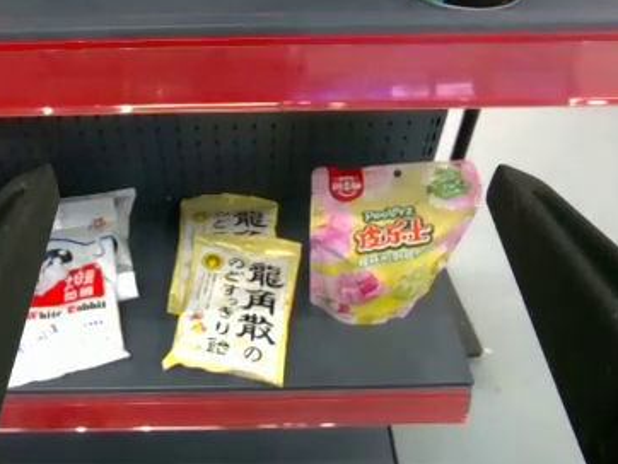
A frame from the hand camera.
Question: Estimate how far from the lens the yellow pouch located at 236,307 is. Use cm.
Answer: 65.1 cm

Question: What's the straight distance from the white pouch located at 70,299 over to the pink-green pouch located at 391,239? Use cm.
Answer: 36.4 cm

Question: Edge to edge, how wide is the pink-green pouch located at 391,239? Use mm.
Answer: 162 mm

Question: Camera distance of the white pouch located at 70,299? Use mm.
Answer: 649 mm

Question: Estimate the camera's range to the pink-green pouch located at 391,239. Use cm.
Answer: 58.5 cm

